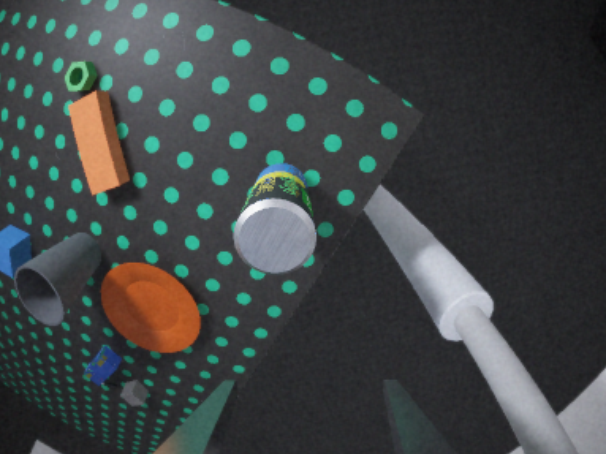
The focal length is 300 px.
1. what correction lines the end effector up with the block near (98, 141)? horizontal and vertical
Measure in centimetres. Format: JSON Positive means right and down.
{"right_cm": -22.4, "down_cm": -13.1}
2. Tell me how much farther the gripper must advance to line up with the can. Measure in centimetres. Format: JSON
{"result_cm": 8.2}
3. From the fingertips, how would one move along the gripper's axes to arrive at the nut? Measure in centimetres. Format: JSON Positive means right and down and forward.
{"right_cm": -26.4, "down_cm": -21.4, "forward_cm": 15.6}
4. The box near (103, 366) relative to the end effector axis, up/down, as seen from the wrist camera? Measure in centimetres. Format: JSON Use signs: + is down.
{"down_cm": 18.7}
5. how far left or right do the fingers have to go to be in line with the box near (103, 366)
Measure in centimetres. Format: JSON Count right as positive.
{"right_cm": -34.6}
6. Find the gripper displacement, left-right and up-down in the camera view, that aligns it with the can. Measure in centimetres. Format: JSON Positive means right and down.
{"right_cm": -2.3, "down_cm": -5.3}
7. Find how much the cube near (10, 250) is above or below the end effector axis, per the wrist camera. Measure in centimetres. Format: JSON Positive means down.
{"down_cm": -2.5}
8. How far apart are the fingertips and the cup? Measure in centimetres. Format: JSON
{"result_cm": 28.8}
